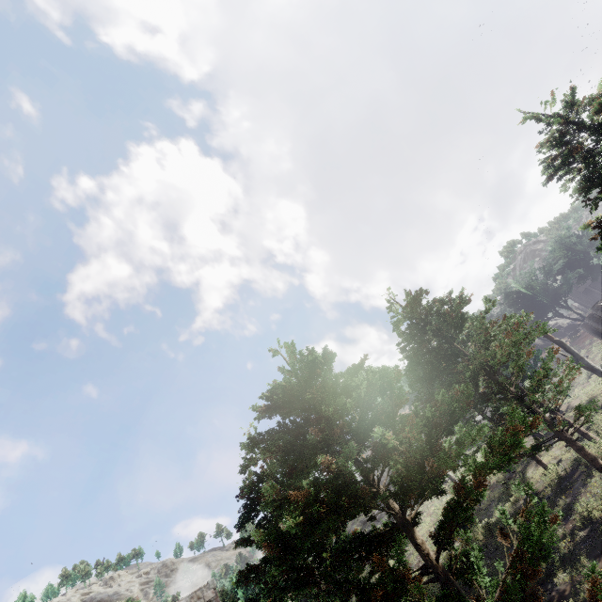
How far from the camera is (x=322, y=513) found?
461cm

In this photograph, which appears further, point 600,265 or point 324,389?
point 600,265

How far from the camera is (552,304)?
4616 cm

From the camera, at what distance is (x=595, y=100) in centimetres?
1025

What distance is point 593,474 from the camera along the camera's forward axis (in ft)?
45.2

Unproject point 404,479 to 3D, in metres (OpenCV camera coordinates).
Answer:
(1.92, 3.30, 5.57)

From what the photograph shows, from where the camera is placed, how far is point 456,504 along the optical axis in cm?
521

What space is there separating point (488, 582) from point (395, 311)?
521 inches

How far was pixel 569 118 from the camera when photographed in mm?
11430

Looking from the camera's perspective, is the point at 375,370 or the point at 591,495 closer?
the point at 375,370

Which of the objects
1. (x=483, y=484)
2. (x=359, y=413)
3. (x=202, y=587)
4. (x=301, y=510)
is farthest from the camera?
(x=202, y=587)

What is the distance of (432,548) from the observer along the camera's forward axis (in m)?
20.7

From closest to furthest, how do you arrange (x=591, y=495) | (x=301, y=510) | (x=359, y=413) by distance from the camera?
(x=301, y=510) < (x=359, y=413) < (x=591, y=495)

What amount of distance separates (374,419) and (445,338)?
966 cm

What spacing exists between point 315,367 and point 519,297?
57569 millimetres

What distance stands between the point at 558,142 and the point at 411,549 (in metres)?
28.5

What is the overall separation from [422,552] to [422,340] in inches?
446

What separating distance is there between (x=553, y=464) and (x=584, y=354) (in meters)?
30.1

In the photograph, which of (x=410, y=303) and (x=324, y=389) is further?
(x=410, y=303)

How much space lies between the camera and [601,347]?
31328 millimetres

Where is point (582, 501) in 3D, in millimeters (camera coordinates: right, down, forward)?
(12021, 8569, 12844)

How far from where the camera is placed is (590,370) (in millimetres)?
19406

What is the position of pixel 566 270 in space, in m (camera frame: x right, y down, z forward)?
(41.46, -4.77, 46.97)
